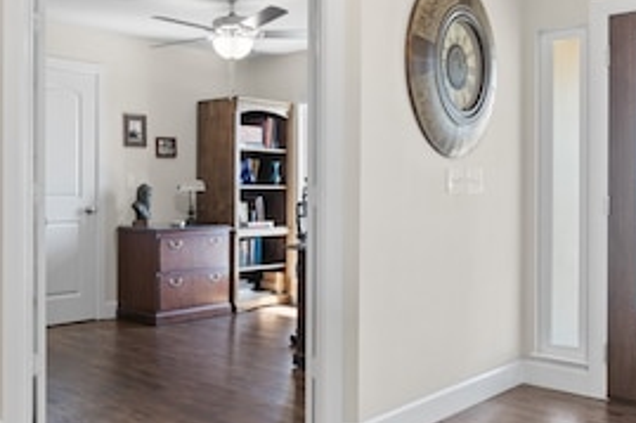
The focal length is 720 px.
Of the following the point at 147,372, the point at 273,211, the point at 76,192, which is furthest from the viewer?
the point at 273,211

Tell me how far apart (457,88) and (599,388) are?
1.85 meters

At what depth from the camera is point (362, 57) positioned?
10.2 ft

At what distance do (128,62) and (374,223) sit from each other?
3980 mm

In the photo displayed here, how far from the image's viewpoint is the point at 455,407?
3.77 metres

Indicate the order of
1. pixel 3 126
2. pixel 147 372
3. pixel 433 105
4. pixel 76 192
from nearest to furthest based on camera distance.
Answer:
pixel 3 126, pixel 433 105, pixel 147 372, pixel 76 192

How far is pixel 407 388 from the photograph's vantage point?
3.44 m

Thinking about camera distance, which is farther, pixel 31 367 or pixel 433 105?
pixel 433 105

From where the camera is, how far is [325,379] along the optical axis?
311cm

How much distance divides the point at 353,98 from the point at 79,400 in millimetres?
2148

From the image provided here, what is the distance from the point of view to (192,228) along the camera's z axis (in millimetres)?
6280

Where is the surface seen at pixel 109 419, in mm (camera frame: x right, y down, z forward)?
(-1030, 1028, 3424)

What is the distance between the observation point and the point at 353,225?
311 cm

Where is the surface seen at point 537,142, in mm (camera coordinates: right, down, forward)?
(1240, -392, 4424)

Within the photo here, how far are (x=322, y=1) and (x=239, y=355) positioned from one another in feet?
8.75

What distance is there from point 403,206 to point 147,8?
2909 mm

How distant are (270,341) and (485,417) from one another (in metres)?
2.03

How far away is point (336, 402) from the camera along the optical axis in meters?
3.09

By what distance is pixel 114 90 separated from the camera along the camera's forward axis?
6.26 m

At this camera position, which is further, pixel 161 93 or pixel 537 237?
pixel 161 93

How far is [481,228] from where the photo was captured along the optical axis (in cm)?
404

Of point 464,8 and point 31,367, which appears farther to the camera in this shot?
point 464,8

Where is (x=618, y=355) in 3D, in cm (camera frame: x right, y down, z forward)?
(158, 78, 416)
